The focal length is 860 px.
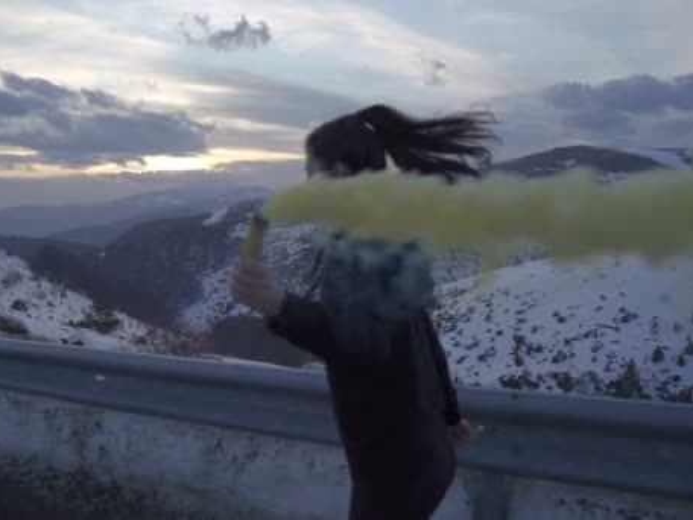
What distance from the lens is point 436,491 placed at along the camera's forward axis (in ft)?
9.56

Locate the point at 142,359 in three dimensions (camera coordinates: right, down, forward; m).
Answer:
(-1.15, 0.56, 4.82)

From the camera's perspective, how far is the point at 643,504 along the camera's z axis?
3673 mm

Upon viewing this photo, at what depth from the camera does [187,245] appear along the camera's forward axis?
31.6 metres

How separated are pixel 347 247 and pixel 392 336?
0.37 m

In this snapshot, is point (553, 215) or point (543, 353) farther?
point (543, 353)

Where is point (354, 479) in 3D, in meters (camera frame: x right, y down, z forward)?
(0.03, 0.73, 2.89)

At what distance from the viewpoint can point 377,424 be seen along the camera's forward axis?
2.70 metres

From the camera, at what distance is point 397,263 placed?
234 centimetres

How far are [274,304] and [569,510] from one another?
207 centimetres

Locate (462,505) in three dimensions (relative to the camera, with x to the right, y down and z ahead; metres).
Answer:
(0.54, 1.14, 4.03)

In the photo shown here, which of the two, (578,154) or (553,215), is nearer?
(553,215)

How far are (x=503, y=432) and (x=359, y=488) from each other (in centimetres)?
113

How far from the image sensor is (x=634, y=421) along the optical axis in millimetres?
3428

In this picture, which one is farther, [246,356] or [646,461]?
[246,356]

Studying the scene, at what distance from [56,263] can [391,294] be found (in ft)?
91.2

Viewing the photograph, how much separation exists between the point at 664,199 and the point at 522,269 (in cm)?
106

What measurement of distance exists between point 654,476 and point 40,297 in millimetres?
23884

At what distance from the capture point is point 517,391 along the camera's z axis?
3772mm

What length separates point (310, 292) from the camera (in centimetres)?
252

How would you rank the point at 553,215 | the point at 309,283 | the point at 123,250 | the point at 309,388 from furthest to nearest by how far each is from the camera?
the point at 123,250 → the point at 309,388 → the point at 309,283 → the point at 553,215

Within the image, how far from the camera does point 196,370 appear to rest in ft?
15.1

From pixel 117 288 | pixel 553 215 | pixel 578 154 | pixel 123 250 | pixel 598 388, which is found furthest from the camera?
pixel 123 250
